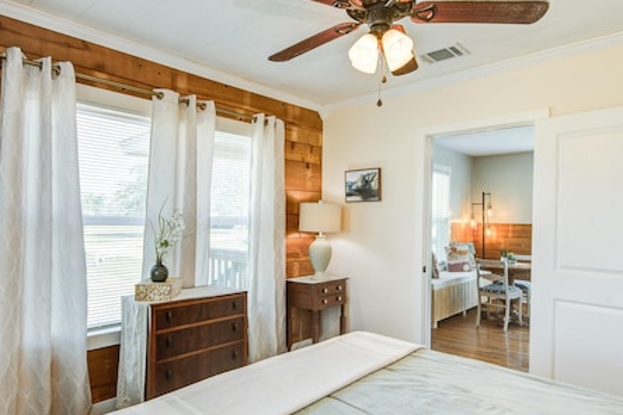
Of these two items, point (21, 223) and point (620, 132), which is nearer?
point (21, 223)

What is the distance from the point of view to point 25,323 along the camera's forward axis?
2.17 m

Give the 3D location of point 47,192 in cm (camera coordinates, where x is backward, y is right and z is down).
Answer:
(-226, -148, -8)

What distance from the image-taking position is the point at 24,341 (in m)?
2.17

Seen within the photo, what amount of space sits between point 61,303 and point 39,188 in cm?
67

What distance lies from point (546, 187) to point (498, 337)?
2.60 m

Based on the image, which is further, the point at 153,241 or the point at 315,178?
the point at 315,178

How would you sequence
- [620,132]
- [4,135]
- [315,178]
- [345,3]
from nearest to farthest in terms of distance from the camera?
[345,3], [4,135], [620,132], [315,178]

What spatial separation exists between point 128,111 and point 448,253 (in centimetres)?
499

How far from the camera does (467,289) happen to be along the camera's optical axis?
593cm

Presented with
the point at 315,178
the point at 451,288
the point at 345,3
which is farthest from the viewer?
the point at 451,288

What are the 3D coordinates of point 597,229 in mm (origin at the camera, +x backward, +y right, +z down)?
(-2650, 1776, 140)

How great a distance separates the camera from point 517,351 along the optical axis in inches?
167

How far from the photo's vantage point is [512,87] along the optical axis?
10.2 feet

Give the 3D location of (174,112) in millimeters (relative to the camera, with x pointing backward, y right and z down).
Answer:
(-2900, -968, -663)

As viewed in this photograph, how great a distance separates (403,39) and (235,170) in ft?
6.66

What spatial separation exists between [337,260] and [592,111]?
7.78 ft

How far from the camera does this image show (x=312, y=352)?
6.54 feet

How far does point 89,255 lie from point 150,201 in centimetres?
52

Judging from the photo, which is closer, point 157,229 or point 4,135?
point 4,135

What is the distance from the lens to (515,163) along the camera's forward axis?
7.49 meters

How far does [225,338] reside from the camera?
110 inches

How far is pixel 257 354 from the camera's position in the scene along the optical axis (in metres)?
3.40
